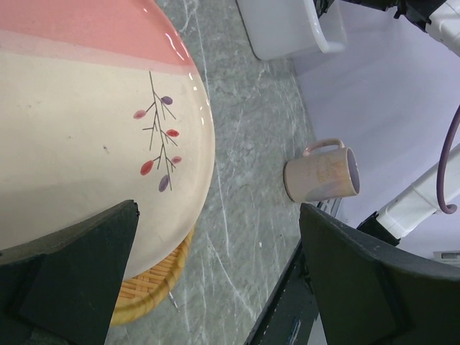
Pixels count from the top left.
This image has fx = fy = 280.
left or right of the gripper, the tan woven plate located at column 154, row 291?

left

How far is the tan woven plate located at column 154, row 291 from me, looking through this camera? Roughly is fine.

20 centimeters

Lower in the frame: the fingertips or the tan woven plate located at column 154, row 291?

the tan woven plate located at column 154, row 291

